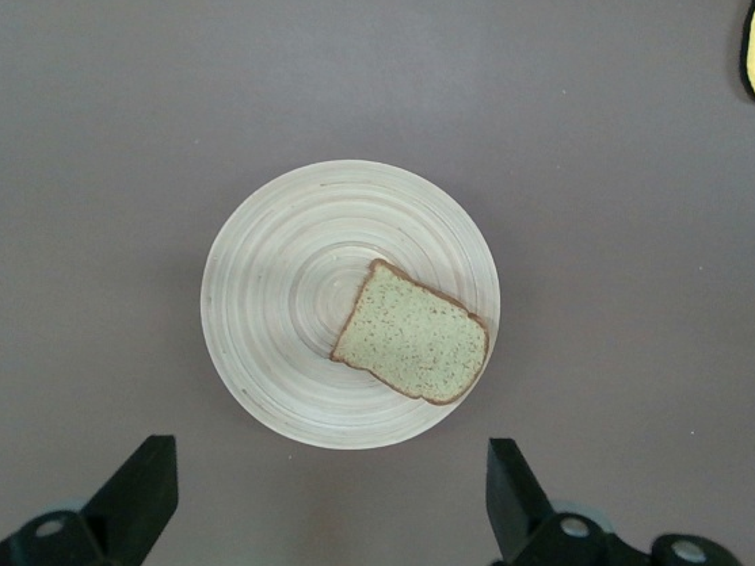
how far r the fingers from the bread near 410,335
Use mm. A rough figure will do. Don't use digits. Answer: three hundred sixty-eight millimetres
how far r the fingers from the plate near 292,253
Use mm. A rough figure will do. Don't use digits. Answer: three hundred eighty-two millimetres
